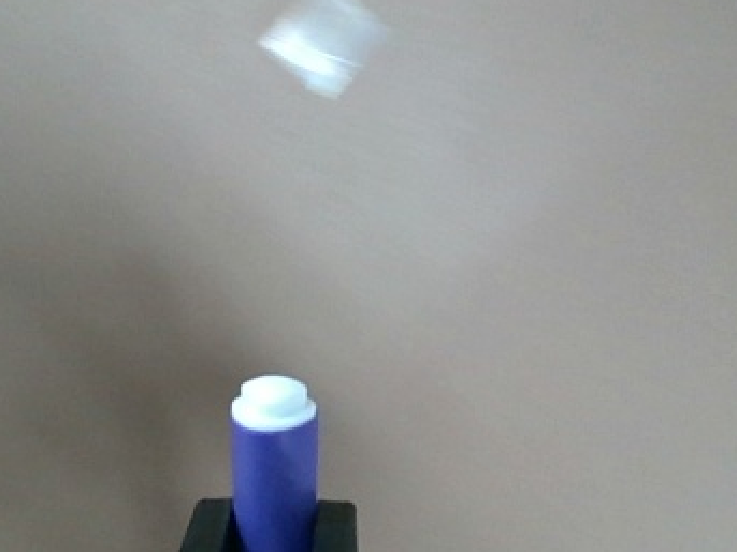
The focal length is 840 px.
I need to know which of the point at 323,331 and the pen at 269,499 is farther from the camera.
It would be the point at 323,331.
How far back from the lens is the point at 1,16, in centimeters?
24.7 cm or so.
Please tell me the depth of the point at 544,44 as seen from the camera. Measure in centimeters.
Depth: 27.2 cm.
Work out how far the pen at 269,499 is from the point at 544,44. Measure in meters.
Straight line: 0.186 m.
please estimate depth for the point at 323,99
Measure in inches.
The point at 323,99 sits about 10.4 in away.
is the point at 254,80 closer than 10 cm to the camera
No
